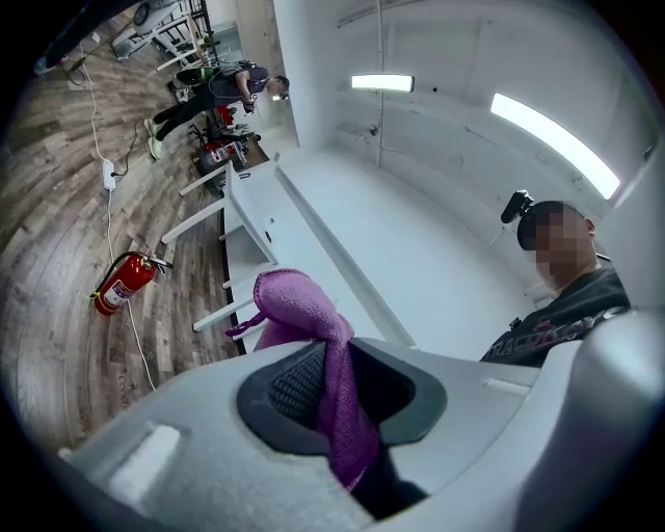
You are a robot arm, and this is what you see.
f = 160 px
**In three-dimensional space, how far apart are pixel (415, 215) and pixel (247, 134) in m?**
3.90

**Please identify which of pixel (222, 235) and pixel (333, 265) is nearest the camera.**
pixel (333, 265)

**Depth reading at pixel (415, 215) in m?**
1.92

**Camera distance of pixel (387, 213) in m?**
1.96

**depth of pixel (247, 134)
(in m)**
2.73

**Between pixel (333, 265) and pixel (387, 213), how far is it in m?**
1.00

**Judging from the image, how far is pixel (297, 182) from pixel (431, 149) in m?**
2.17

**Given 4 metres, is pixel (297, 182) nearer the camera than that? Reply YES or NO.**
YES

